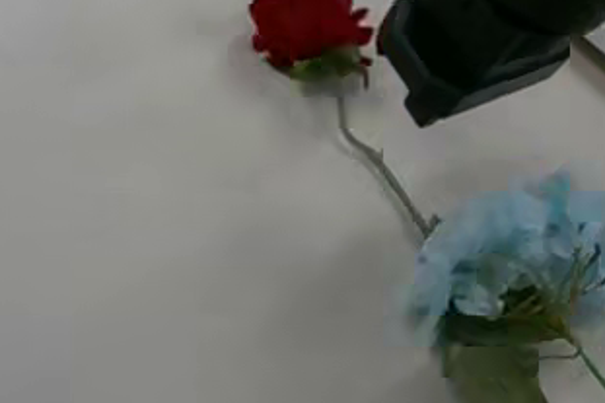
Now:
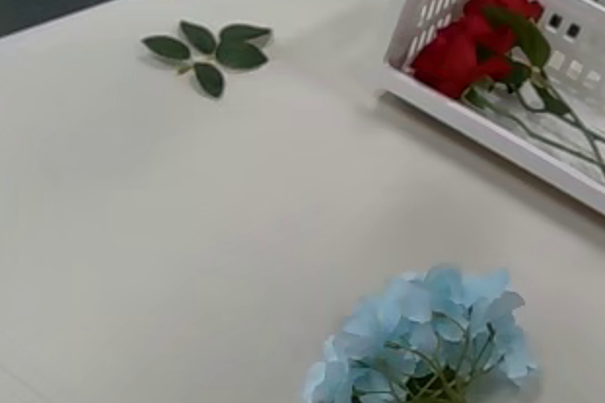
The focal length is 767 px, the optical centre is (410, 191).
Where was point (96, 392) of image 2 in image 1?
[203, 245]
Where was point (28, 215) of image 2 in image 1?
[154, 55]
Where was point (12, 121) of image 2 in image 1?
out of view
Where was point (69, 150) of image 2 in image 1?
out of view
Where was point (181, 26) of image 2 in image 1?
out of view
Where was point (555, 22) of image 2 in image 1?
out of view
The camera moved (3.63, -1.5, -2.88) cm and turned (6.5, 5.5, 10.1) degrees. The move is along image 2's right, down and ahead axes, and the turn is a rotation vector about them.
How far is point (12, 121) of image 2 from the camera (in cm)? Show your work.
Same point in image 1: out of view, so can't triangulate
Depth by eye ≈ 58.5 cm
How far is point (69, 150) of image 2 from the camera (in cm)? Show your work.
Same point in image 1: out of view, so can't triangulate
Depth by eye ≈ 58.1 cm
